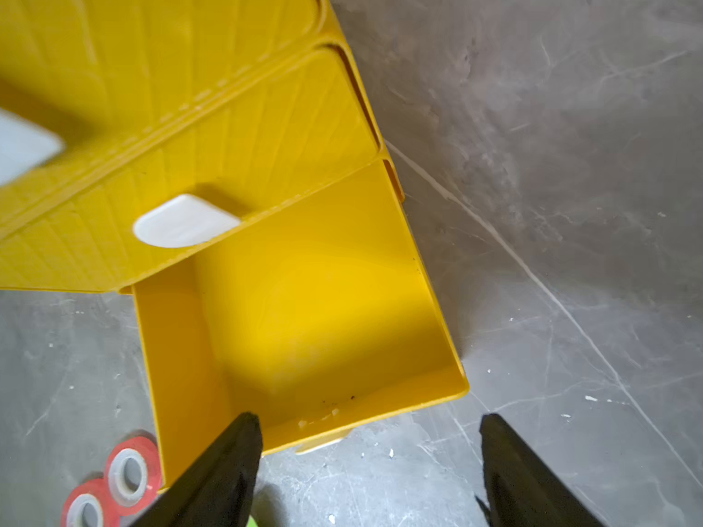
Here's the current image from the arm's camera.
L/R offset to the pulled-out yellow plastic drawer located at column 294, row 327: 5.2 centimeters left
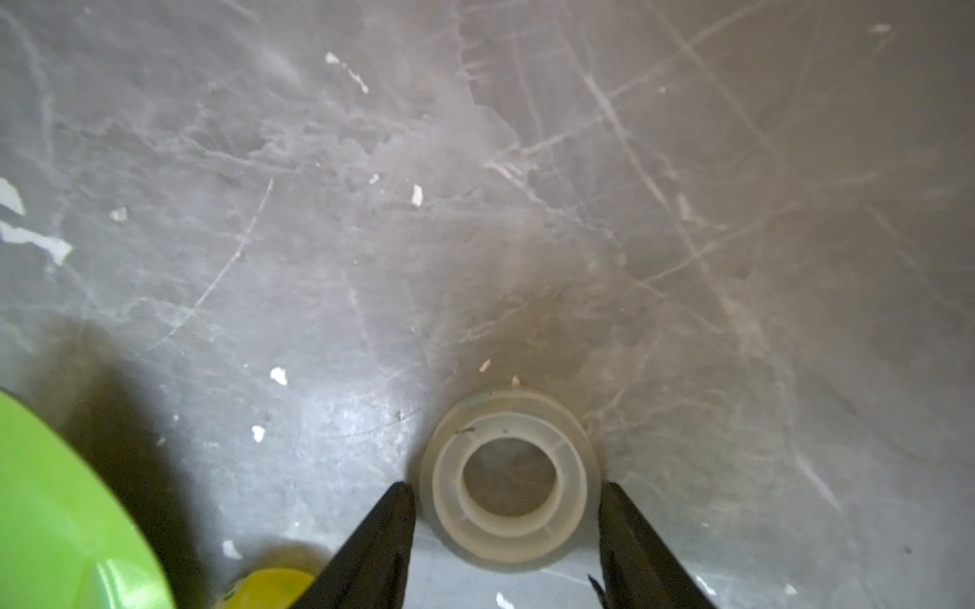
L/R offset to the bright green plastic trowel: 12.2 centimeters left
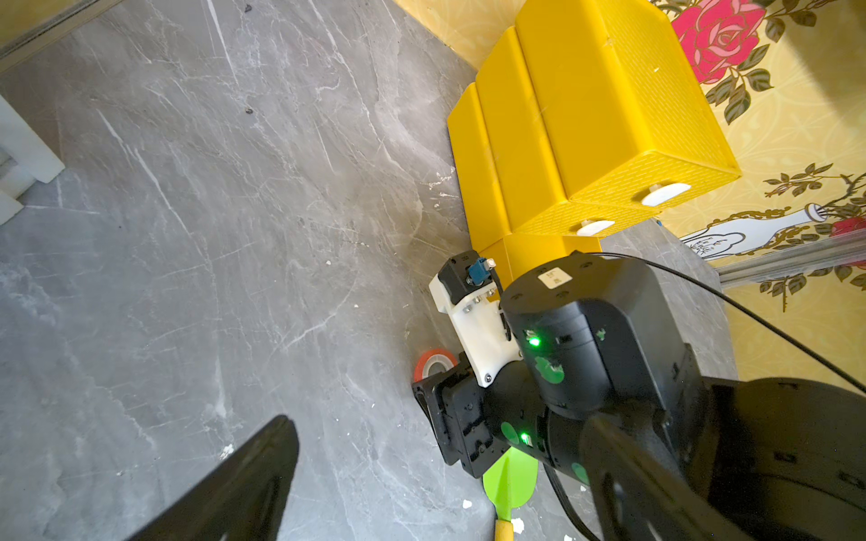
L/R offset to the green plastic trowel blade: 8.2 centimeters right
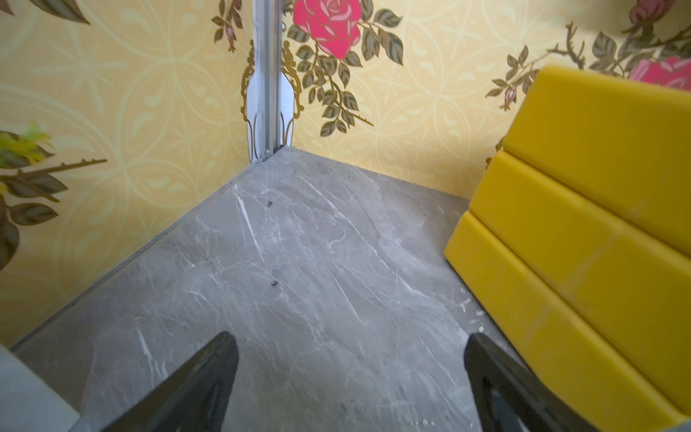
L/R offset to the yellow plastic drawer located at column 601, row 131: 18.8 centimeters right
